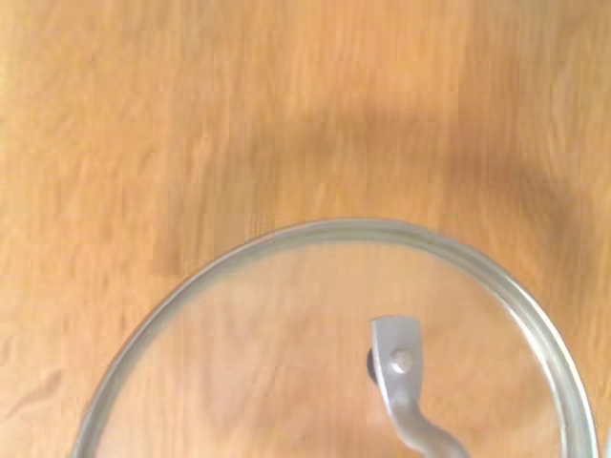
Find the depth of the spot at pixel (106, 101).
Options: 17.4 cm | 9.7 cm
17.4 cm

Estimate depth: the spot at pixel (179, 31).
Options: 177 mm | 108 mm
177 mm

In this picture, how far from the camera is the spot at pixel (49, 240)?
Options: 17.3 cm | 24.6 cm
17.3 cm

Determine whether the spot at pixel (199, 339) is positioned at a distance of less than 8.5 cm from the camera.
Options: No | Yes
No

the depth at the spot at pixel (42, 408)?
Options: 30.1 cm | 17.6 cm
17.6 cm

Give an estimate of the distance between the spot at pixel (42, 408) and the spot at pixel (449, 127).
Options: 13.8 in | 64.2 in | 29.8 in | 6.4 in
6.4 in

